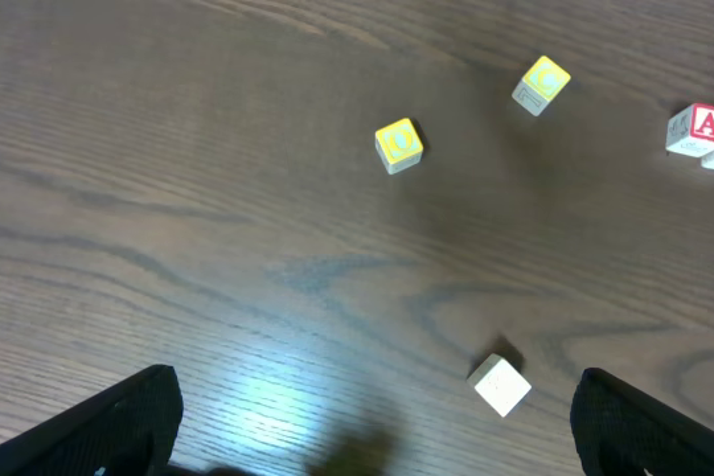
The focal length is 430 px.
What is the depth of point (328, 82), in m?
0.378
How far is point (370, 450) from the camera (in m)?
0.331
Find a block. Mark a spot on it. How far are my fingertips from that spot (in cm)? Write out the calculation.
Where the fingertips would meet: pixel (368, 390), depth ~ 9.5 cm
Block: pixel (496, 381), depth ~ 31.1 cm
Forward = object depth - fingertip depth = 31.1 - 9.5 = 21.6 cm
Right of the fingertips ~ 9.1 cm
Down from the fingertips ~ 7.0 cm
Straight-line distance = sqrt(forward**2 + right**2 + down**2) = sqrt(21.6**2 + 9.1**2 + 7.0**2) = 24.5 cm
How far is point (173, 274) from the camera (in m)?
0.353
